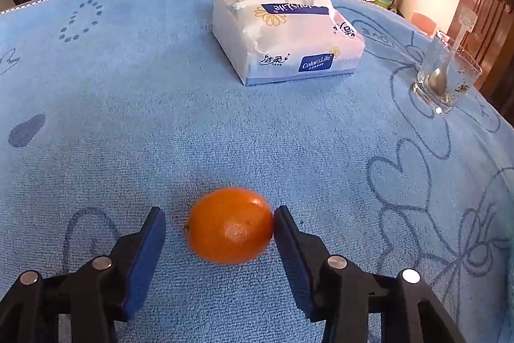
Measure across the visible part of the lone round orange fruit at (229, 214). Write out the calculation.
Real size ≈ 3.5 cm
Edges: (227, 264), (231, 187)
Size in the image = √((231 − 227)² + (264 − 187)²) = 77 px
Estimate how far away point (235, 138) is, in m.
0.169
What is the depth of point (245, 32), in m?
0.181
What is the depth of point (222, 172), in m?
0.153
